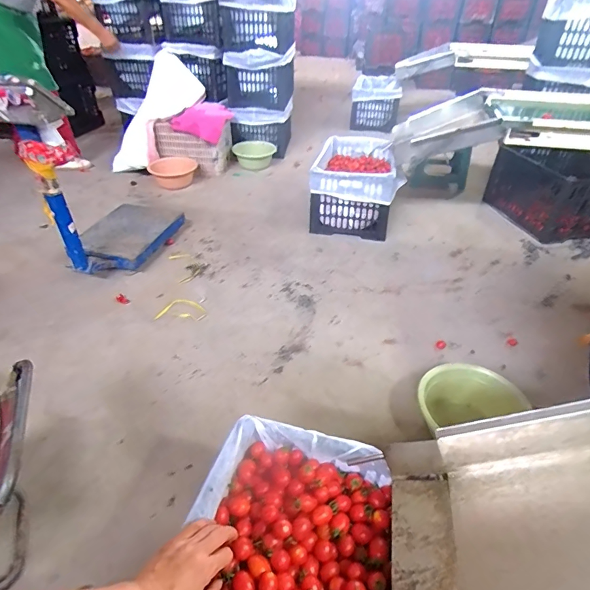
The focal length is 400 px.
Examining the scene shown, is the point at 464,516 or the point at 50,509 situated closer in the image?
the point at 464,516

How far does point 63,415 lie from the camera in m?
1.016

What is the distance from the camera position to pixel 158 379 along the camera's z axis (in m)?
1.115

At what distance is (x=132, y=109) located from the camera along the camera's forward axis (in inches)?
99.41

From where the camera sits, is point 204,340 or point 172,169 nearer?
point 204,340

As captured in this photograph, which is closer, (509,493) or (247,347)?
(509,493)

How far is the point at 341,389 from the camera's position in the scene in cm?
109.1

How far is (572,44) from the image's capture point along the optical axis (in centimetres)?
182.6

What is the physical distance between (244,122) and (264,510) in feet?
7.271

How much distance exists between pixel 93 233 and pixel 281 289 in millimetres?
796

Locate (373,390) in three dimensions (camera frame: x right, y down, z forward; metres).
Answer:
(0.214, 0.262, 1.093)

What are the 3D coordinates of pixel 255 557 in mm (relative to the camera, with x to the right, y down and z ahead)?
(-57, 375, 570)

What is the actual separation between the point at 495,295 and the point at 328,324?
2.077 ft

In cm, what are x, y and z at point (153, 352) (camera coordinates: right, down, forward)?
(-42.7, 17.2, 120.2)

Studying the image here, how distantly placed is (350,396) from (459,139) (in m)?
1.043

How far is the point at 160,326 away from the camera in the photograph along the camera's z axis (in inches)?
51.18

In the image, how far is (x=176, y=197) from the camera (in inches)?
81.35

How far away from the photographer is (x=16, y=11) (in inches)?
70.74

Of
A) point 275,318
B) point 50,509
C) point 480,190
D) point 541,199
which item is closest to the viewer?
point 50,509

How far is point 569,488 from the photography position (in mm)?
515

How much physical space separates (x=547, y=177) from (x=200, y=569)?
196.7 centimetres

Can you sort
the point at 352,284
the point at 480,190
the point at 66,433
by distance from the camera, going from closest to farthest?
the point at 66,433 < the point at 352,284 < the point at 480,190

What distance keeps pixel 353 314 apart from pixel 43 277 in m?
1.134
